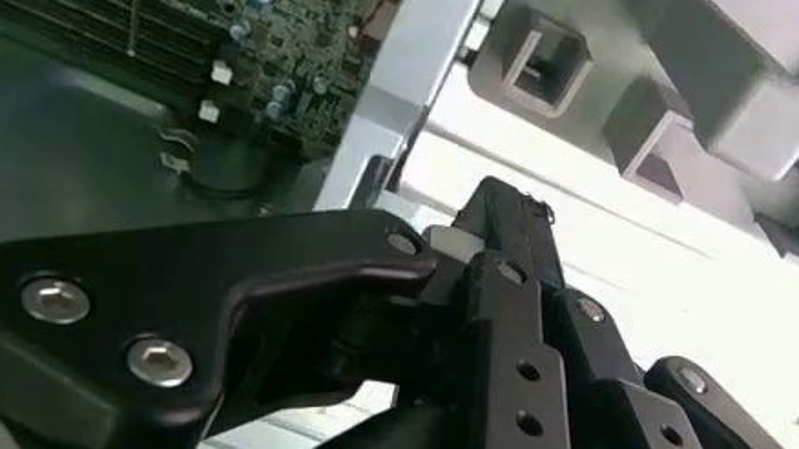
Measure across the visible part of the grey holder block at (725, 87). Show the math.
Actual size ~ 3.0 cm
Edges: (693, 124), (761, 48)
Apparent size = sqrt((761 - 693)**2 + (124 - 48)**2) = 102 px
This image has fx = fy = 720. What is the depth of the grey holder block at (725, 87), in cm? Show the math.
Distance = focal length * actual size / apparent size = 720 * 3.0 / 102 = 21.2 cm
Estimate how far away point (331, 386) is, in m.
0.11
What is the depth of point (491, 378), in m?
0.09
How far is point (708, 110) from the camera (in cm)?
22.5
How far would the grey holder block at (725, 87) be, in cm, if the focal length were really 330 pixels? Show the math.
Distance = focal length * actual size / apparent size = 330 * 3.0 / 102 = 9.7 cm
